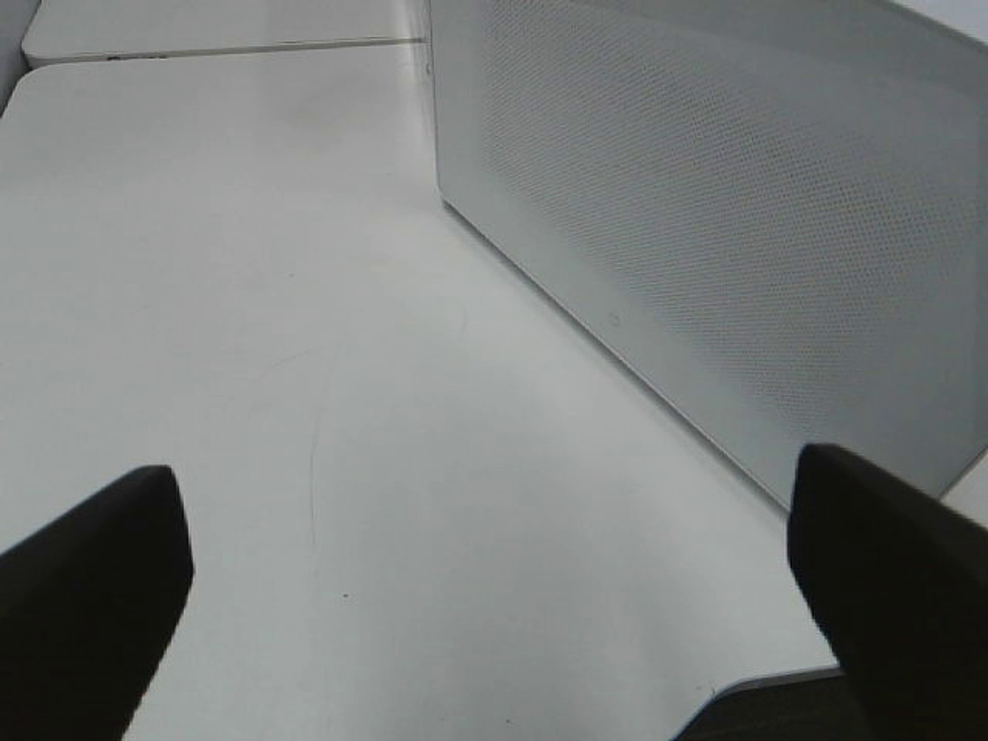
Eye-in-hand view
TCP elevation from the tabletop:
24.6cm
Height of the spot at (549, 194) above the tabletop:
8.4cm
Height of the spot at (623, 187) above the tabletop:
12.3cm
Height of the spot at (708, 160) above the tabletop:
16.4cm
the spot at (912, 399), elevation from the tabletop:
12.6cm
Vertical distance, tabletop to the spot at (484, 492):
0.0cm
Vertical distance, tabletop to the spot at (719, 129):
18.0cm
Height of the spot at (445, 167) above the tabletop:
3.7cm
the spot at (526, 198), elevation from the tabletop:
6.8cm
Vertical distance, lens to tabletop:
35.9cm
